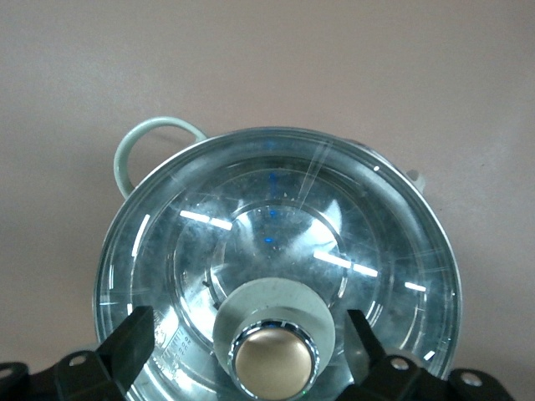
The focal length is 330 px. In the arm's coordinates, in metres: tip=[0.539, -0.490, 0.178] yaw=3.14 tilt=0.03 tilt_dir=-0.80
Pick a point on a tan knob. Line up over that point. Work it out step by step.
Tan knob: pixel (276, 360)
Going straight down, the gripper lands at: (249, 326)
Error right in the image ≈ 0.013 m
Error up in the image ≈ -0.010 m
Image right, in the arm's axes = (cos(yaw), sin(yaw)) = (cos(3.14), sin(3.14)) = (-1.000, 0.002)
Image up, in the arm's axes = (-sin(yaw), cos(yaw)) = (-0.002, -1.000)
Move = error right × image right + error up × image up = 0.013 × (-1.000, 0.002) + (-0.010) × (-0.002, -1.000) = (-0.013, 0.010) m
Target = tip + move = (0.539, -0.490) + (-0.013, 0.010) = (0.526, -0.480) m
Distance to move = √((-0.013)² + 0.010²) = 0.016 m
Lined up to begin with (within 0.02 m)? 0.016 < 0.02, so yes
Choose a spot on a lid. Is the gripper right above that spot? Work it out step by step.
Lid: pixel (276, 242)
Going straight down, the gripper lands at: (249, 326)
Error right in the image ≈ 0.013 m
Error up in the image ≈ 0.016 m
Image right, in the arm's axes = (cos(yaw), sin(yaw)) = (cos(3.14), sin(3.14)) = (-1.000, 0.002)
Image up, in the arm's axes = (-sin(yaw), cos(yaw)) = (-0.002, -1.000)
Move = error right × image right + error up × image up = 0.013 × (-1.000, 0.002) + 0.016 × (-0.002, -1.000) = (-0.013, -0.016) m
Target = tip + move = (0.539, -0.490) + (-0.013, -0.016) = (0.526, -0.506) m
Distance to move = √((-0.013)² + (-0.016)²) = 0.021 m
Lined up (within 0.02 m)? 0.021 ≥ 0.02, so no
